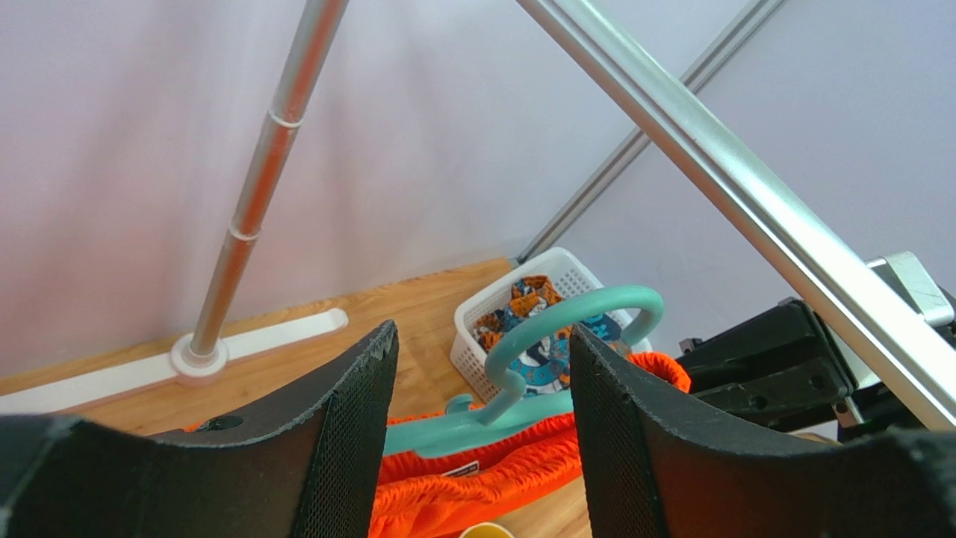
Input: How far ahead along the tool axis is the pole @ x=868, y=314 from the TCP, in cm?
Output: 0.6 cm
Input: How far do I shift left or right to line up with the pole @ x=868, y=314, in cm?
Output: 12.0 cm to the right
